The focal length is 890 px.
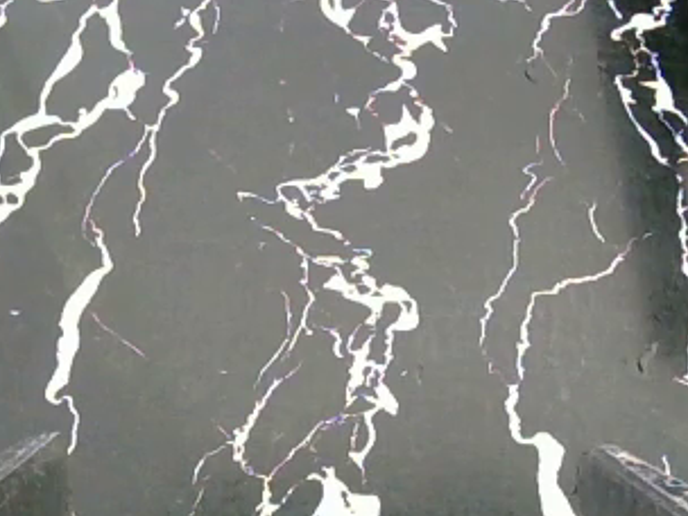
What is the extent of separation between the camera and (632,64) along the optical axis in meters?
0.330

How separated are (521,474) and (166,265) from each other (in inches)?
5.02

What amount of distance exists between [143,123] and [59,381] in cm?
10.7

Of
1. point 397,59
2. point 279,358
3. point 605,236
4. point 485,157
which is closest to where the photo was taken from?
point 279,358

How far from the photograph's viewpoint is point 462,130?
313 mm

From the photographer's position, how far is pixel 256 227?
0.290 metres

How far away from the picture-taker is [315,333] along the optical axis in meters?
0.264

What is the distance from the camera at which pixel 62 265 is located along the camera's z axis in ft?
0.929

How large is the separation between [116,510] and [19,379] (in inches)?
2.13

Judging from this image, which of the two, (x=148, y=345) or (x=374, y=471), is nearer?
(x=374, y=471)

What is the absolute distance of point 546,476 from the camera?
233 mm

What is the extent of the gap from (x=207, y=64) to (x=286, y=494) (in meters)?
0.176

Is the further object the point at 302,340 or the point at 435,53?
the point at 435,53

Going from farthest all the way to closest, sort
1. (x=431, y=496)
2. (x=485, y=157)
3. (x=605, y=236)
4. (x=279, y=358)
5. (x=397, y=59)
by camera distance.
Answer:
(x=397, y=59)
(x=485, y=157)
(x=605, y=236)
(x=279, y=358)
(x=431, y=496)

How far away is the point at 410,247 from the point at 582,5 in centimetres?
13.6

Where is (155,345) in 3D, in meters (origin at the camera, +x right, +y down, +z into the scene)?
(-0.057, 0.026, 0.263)

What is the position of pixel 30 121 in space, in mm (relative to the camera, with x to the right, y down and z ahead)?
(-113, -49, 325)

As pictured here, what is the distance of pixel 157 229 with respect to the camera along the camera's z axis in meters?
0.291

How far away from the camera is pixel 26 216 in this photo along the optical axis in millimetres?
296

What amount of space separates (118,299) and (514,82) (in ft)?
0.527

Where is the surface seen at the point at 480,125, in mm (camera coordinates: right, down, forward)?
(48, -45, 315)

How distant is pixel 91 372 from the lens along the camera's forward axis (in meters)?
0.258
